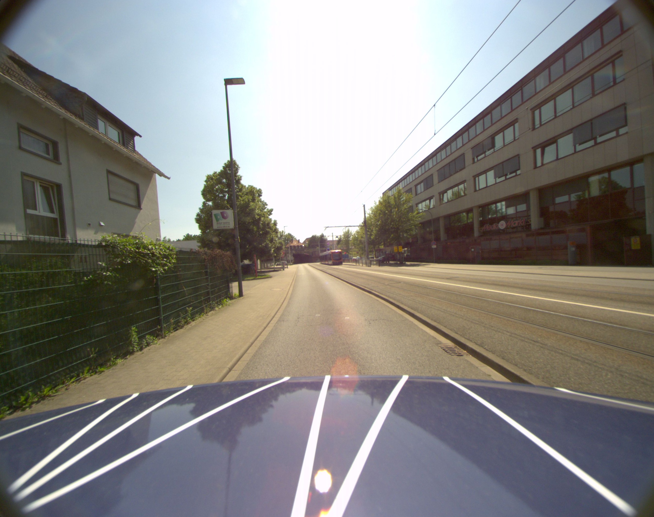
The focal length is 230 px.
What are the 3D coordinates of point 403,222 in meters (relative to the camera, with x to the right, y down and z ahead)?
(11.72, -6.05, 35.92)

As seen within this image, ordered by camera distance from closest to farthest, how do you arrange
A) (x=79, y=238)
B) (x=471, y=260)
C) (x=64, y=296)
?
(x=64, y=296) → (x=79, y=238) → (x=471, y=260)

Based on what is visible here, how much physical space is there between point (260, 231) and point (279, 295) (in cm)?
1639

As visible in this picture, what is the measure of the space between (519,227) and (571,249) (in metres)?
6.89

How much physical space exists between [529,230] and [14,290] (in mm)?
32109

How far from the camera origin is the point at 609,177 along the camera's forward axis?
56.3 ft

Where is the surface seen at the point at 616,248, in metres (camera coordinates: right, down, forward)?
(21.79, -0.97, 17.34)

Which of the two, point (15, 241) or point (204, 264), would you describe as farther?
point (15, 241)

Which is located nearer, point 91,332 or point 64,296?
point 64,296

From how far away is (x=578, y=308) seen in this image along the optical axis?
543 centimetres

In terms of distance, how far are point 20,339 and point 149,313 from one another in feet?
6.04

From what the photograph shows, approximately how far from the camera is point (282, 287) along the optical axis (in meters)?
13.8

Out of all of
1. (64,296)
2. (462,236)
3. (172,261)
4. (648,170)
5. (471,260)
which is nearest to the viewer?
(64,296)

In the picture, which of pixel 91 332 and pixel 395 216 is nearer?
pixel 91 332

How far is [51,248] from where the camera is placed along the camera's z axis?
763 cm

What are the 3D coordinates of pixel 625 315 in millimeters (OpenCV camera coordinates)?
(6165, 1124, 4757)

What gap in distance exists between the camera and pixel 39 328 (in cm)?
269

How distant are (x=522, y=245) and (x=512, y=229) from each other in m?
4.07

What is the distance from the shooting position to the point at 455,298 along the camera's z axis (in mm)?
7499

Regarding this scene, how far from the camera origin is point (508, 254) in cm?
2378

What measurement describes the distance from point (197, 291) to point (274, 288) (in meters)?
7.23

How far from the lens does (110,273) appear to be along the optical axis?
351 centimetres

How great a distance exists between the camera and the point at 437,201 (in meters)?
37.1
